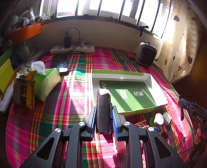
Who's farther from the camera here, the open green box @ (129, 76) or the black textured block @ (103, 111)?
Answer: Of the open green box @ (129, 76) and the black textured block @ (103, 111), the one with the larger depth is the open green box.
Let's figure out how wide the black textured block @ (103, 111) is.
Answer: The estimated width of the black textured block @ (103, 111) is 2.2 centimeters.
